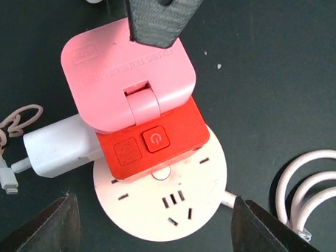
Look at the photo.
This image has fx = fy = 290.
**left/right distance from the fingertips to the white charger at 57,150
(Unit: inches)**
left by 2 in

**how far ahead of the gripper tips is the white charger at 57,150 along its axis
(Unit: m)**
0.07 m

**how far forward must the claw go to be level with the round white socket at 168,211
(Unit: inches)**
3 in

